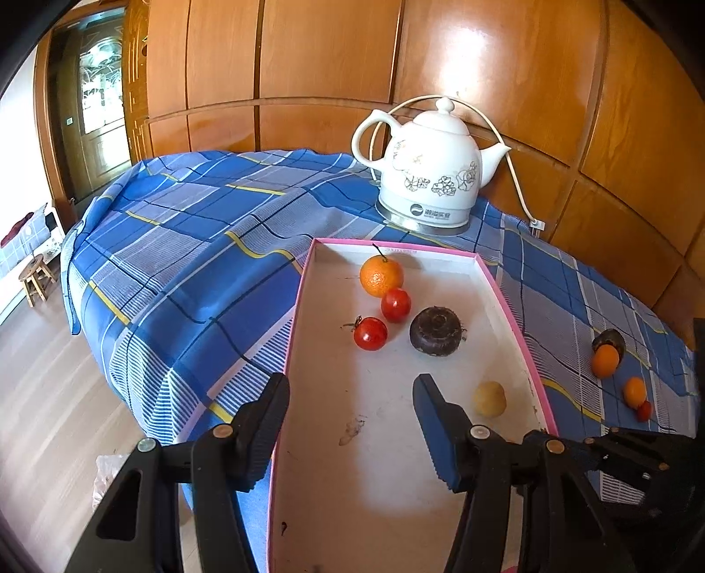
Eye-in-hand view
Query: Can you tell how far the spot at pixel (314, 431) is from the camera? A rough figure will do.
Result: Its depth is about 16 centimeters.
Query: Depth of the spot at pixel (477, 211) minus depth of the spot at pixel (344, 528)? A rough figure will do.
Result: Estimated 33 centimeters.
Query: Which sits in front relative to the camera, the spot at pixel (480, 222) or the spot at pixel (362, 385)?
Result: The spot at pixel (362, 385) is closer to the camera.
